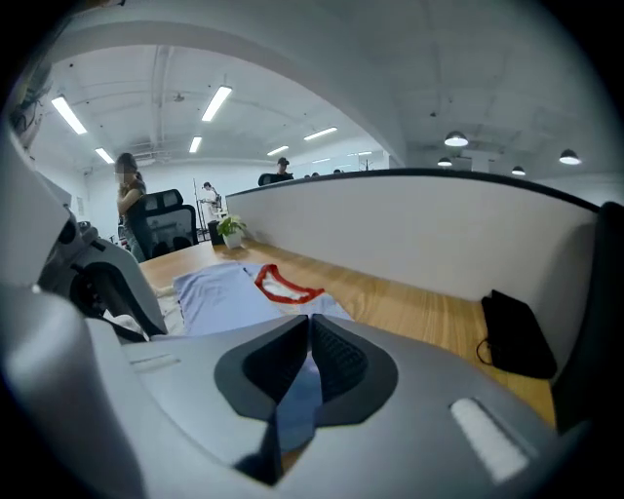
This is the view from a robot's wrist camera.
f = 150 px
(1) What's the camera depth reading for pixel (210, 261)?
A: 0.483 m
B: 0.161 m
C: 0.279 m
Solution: A
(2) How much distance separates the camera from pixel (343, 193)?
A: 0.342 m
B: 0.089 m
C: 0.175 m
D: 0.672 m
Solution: A
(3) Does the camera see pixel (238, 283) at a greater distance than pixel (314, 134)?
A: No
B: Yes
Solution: A
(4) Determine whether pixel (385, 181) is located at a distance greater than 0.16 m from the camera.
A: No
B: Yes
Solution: B
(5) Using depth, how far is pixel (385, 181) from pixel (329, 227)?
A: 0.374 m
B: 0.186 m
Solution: B
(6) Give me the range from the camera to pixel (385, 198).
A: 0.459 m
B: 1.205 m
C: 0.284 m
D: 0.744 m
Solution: C
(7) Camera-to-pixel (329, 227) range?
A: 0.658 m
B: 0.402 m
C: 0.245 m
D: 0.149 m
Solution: B
